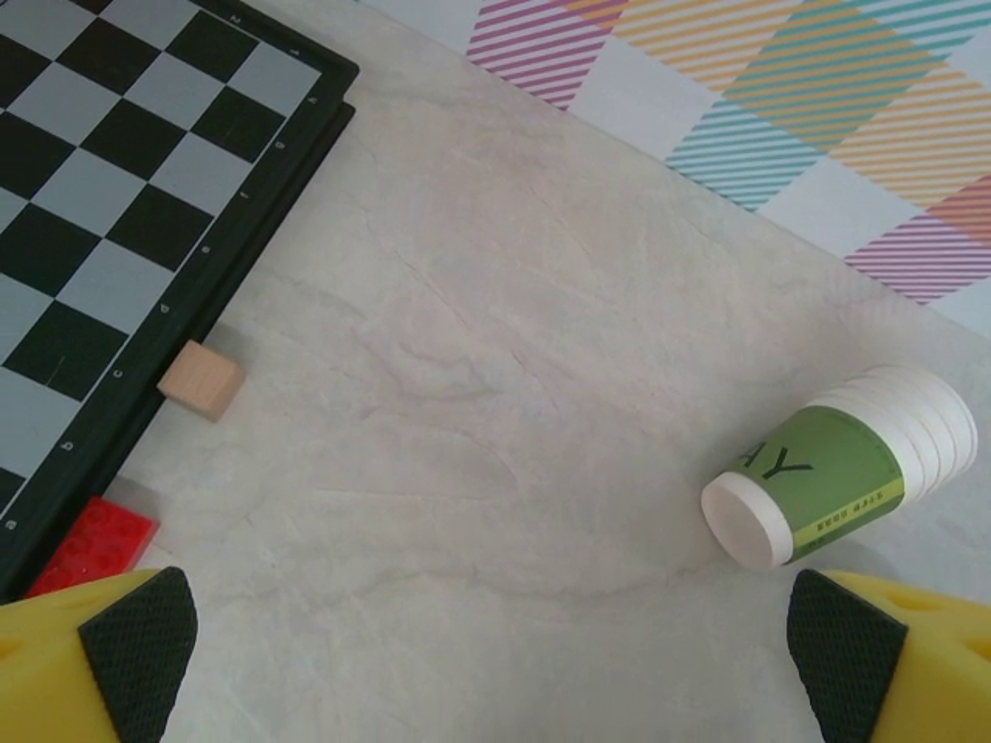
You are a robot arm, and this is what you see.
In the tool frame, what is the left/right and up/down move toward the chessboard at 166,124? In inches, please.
Left by 7.2 inches and up by 1.9 inches.

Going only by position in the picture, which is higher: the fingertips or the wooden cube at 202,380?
The wooden cube at 202,380.

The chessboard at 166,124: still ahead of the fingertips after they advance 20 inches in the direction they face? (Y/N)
N.

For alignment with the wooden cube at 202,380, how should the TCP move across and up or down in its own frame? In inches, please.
Left by 5.9 inches and down by 2.7 inches.

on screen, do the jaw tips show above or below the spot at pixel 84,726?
Above.

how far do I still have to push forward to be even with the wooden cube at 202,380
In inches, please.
8.5 inches.

